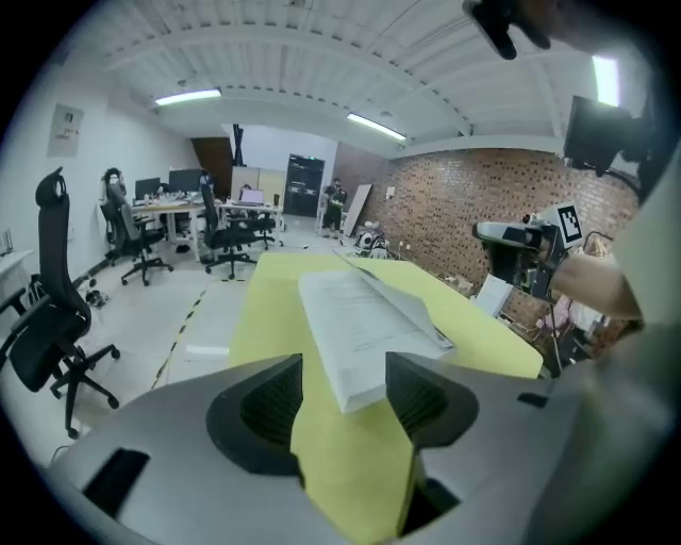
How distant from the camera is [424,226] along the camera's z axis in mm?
3058

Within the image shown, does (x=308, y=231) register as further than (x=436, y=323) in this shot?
Yes

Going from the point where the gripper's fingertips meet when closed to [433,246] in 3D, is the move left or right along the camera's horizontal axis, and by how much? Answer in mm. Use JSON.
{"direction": "right", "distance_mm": 1719}

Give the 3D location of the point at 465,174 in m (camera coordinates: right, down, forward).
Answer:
(2.070, -1.710, 2.105)

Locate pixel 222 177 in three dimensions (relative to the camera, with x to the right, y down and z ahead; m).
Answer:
(-4.279, -3.422, 4.391)

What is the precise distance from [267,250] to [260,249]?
138 mm

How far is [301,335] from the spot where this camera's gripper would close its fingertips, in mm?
154

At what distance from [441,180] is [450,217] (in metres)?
0.81

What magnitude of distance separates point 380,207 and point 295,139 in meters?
5.81

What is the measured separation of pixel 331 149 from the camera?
23.355ft

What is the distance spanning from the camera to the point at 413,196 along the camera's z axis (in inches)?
129.01

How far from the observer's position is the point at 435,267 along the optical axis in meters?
2.82

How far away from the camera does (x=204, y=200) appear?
4.041 feet

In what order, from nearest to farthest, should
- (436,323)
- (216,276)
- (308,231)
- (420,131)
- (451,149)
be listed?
(436,323) → (216,276) → (451,149) → (420,131) → (308,231)

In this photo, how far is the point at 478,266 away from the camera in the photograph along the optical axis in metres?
2.07

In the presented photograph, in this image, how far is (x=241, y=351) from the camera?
18.9 cm

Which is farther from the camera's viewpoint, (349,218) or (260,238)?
(349,218)

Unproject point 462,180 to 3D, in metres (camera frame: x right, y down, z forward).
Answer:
(2.030, -1.613, 2.177)

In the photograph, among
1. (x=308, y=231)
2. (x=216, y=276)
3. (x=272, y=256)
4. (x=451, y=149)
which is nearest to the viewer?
(x=272, y=256)

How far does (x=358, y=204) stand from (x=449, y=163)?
310.1 cm

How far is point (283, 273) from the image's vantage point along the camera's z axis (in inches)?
16.14

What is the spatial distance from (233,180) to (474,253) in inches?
263.87

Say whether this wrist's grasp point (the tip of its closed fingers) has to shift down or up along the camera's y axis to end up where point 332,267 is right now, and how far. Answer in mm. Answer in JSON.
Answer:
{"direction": "up", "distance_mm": 73}

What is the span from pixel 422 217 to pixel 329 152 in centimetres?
698.8

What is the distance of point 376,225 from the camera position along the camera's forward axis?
439.6cm

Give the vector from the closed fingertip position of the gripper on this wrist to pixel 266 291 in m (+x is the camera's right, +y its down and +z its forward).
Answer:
(-0.176, -0.016, 0.218)
